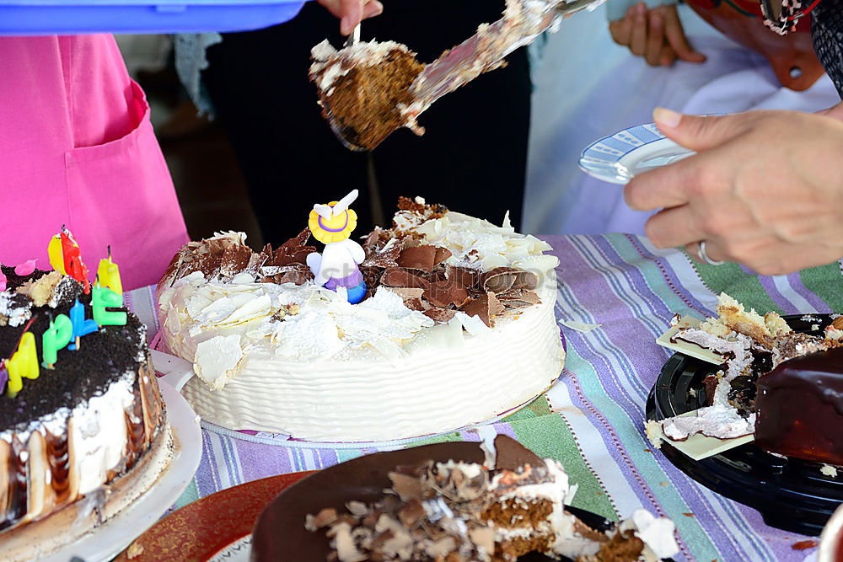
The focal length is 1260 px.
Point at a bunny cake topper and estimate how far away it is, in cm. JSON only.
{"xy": [337, 248], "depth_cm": 102.1}
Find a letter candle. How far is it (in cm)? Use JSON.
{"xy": [73, 259], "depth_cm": 93.9}
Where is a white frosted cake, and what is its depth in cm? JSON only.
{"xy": [377, 347], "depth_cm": 95.5}
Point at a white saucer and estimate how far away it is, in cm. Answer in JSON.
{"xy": [630, 153], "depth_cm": 94.7}
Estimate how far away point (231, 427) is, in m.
0.991
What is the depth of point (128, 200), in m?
1.267
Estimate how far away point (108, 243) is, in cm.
126.1
